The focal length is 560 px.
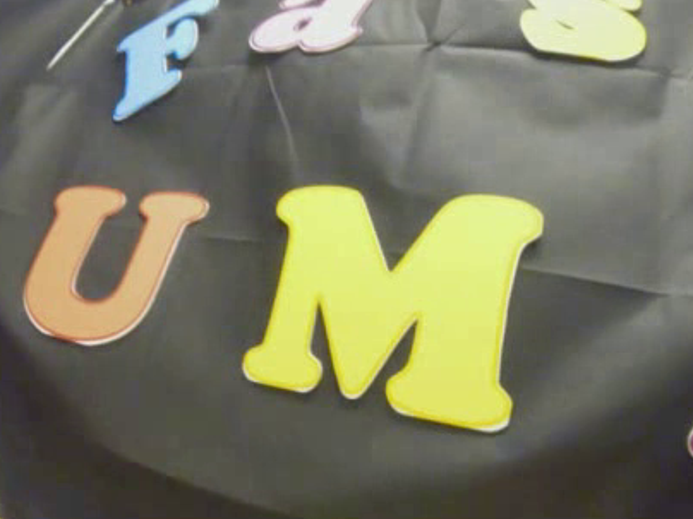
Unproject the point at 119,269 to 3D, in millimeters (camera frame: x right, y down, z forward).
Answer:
(-356, 4, 816)

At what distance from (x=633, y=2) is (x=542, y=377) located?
76.1 centimetres

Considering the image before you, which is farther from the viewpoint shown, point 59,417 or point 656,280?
point 59,417

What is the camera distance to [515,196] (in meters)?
0.67

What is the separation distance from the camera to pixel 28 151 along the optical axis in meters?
1.02

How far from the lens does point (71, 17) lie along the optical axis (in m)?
1.19

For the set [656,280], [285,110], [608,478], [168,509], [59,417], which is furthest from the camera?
[285,110]

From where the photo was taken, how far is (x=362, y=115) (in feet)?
2.63

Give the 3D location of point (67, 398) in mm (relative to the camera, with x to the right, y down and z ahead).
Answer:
(-428, 217, 733)

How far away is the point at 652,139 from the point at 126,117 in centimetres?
90.9

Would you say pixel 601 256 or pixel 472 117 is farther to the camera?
pixel 472 117

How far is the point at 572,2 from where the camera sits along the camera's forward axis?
793 millimetres

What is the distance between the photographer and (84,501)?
0.68 meters

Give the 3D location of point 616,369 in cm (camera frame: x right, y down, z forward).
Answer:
(29.5, 12.3, 53.5)

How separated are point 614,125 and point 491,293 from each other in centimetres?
33.3

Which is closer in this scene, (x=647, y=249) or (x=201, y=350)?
(x=647, y=249)

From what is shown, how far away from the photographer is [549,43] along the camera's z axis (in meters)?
0.76

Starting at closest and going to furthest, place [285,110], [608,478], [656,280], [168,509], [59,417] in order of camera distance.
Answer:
[608,478] < [656,280] < [168,509] < [59,417] < [285,110]

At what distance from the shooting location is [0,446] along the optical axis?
75.8 cm

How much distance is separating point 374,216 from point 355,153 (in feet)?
0.41

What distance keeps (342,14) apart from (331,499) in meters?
0.91

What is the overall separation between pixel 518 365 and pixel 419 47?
0.60 m

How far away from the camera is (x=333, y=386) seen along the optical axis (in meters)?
0.64
